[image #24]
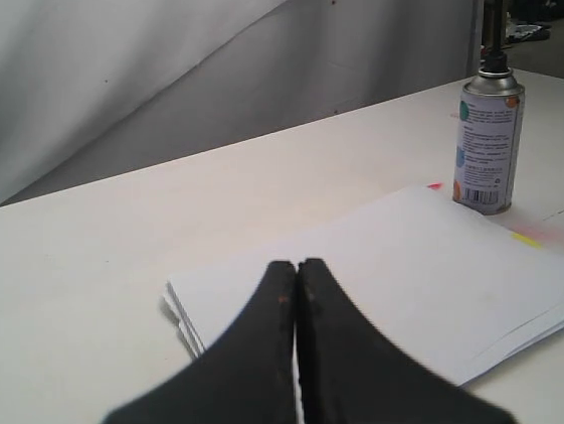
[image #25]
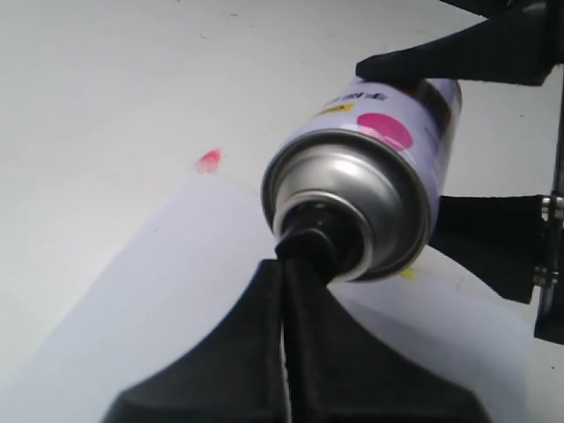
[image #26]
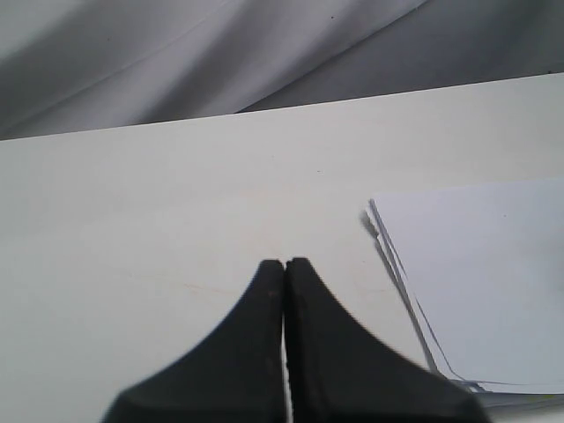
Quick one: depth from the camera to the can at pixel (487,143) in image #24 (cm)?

49.1

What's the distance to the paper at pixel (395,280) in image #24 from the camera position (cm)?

43.6

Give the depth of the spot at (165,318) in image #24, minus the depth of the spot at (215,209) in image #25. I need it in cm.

15.9

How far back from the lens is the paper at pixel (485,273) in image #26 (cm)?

35.3

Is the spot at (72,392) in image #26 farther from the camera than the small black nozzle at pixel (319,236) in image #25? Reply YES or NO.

YES

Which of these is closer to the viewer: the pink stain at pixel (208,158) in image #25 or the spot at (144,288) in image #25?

spot at (144,288) in image #25

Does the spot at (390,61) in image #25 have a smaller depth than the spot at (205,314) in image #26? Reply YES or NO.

YES

